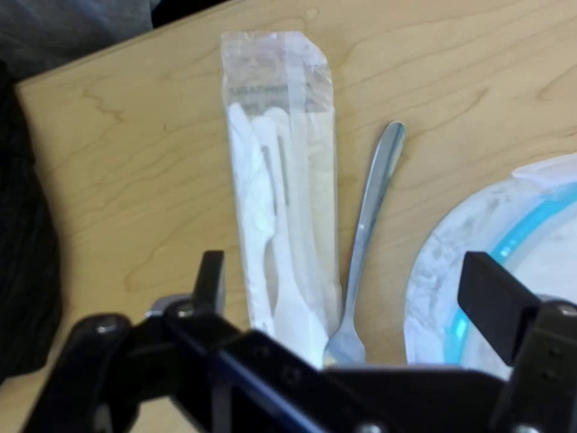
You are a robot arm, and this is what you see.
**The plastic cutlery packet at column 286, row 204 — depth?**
23.6 centimeters

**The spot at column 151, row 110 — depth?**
21.9 centimeters

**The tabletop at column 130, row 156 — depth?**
22.2 centimeters

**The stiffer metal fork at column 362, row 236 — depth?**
25.1 centimeters

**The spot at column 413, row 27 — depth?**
23.1 centimeters

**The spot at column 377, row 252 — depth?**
25.7 centimeters

